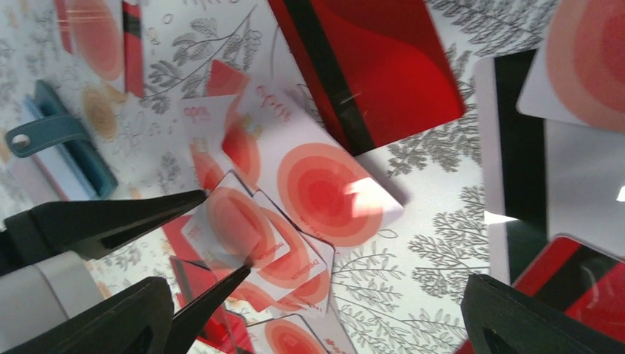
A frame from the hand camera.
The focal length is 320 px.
Q: Work out how much the end effector should move sideways and vertically to point at the card at (573, 88). Use cm.
A: Shift it 7.2 cm right and 5.7 cm up.
Q: How far is it, along the gripper's heading, from the fingertips to the card at (573, 88)? Use cm.
A: Still 2.2 cm.
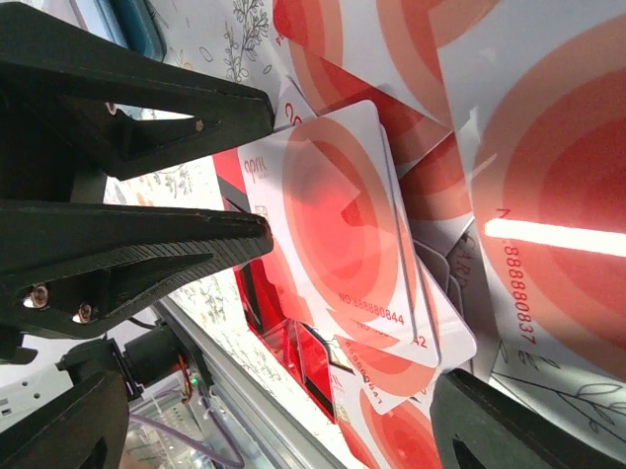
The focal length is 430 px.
Q: Work out how much the end effector should move sideways and vertically to point at the card at (580, 182). Use cm.
A: Shift it 4.2 cm right and 5.3 cm up.
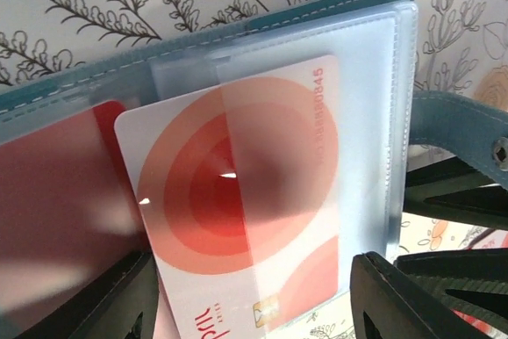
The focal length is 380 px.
Q: Work out how much the end effector should move sideways and vertically to point at the red-dot card at (229, 147). Use cm.
A: Shift it 0.6 cm left and 3.2 cm up.
